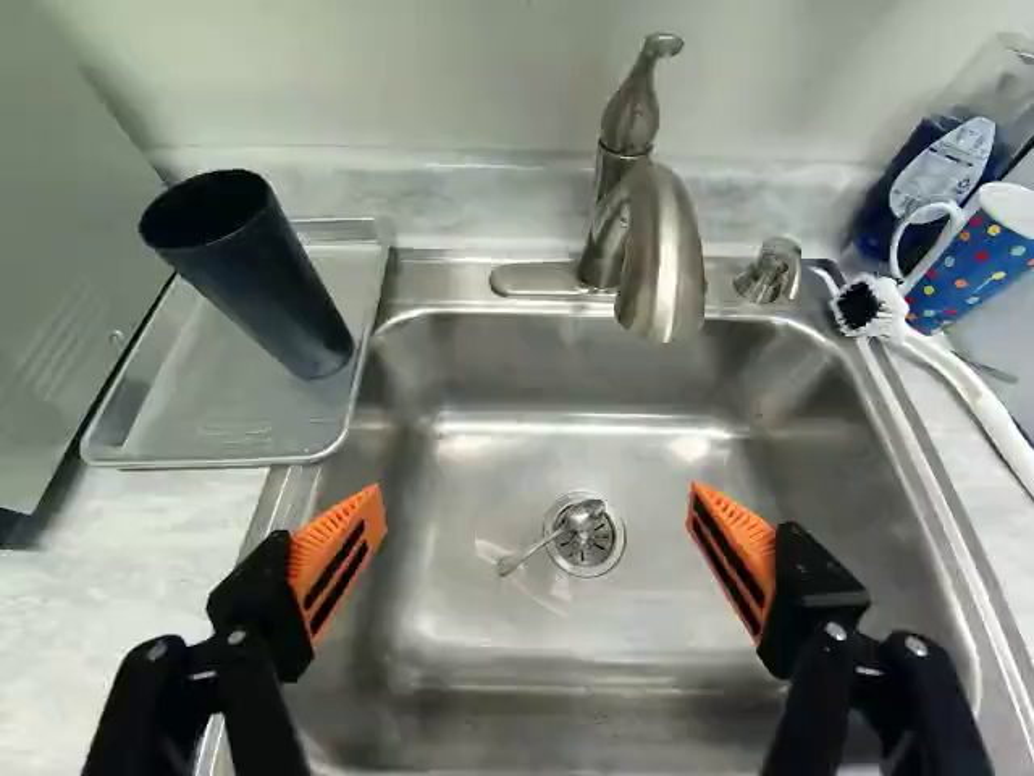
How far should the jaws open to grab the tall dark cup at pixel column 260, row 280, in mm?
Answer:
80 millimeters
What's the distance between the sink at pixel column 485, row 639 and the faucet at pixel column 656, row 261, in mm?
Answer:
449 millimeters
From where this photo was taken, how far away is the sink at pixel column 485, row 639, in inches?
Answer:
17.7 inches
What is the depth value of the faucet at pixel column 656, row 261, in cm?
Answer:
20.3 centimeters
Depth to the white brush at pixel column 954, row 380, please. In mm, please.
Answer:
376 millimeters
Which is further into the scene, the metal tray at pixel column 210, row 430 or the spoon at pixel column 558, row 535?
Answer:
the spoon
